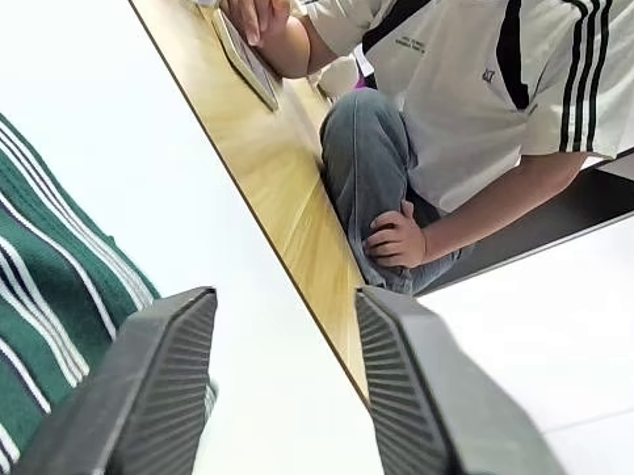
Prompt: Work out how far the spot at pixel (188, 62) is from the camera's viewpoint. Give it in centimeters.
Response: I'd estimate 39.7 cm.

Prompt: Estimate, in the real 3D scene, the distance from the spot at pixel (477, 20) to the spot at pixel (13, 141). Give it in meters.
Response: Around 0.795 m.

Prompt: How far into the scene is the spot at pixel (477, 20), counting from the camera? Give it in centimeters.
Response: The camera is 75.3 cm from the spot at pixel (477, 20).

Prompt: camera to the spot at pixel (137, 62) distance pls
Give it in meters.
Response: Roughly 0.299 m from the viewpoint.

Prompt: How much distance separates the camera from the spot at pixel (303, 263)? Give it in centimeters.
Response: It's 45.7 cm away.

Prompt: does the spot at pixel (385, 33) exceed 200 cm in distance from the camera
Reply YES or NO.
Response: NO

